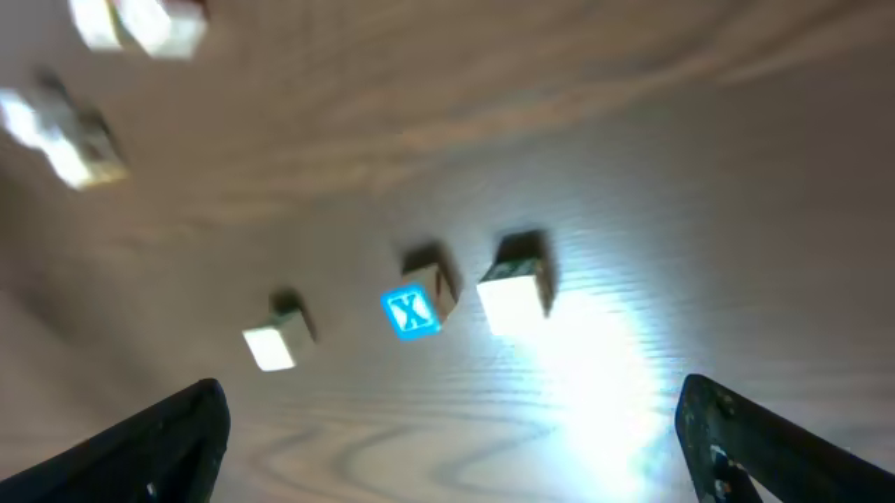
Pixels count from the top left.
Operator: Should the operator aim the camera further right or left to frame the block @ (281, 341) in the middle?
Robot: left
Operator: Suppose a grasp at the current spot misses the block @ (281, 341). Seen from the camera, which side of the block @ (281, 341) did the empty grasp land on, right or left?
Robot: right
